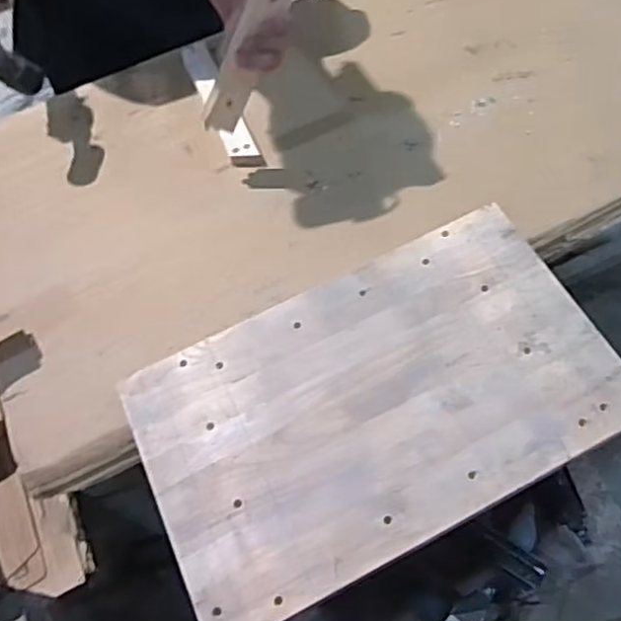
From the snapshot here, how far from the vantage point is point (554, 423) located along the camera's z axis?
2.394ft

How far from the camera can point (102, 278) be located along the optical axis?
0.993m

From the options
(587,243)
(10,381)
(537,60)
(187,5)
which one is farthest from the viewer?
(587,243)

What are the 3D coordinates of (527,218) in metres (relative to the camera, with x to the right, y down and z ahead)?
(0.309, -0.129, 0.909)

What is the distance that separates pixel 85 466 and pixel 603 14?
1.053m

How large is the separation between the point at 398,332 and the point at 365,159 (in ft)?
1.064

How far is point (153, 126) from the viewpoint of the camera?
112.4cm

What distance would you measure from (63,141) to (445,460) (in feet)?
2.684

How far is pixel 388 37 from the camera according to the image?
1140mm

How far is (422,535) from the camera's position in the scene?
0.696 m

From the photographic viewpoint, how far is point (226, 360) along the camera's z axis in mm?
856

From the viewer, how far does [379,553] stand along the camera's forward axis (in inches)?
27.28

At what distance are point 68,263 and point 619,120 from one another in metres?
0.861

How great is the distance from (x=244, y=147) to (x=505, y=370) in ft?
1.763

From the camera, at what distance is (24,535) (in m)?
0.905

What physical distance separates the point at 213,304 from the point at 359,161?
319 millimetres

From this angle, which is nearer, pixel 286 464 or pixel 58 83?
pixel 286 464

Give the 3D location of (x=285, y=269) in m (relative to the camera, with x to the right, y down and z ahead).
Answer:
(-0.029, -0.054, 0.917)

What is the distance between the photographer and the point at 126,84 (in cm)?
119.2

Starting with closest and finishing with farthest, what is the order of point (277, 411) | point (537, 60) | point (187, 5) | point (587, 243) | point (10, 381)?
point (277, 411) < point (10, 381) < point (537, 60) < point (187, 5) < point (587, 243)

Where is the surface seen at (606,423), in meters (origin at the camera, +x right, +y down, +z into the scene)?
(0.341, 0.130, 0.714)

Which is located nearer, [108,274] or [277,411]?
[277,411]

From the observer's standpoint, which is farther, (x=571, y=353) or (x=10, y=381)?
(x=10, y=381)
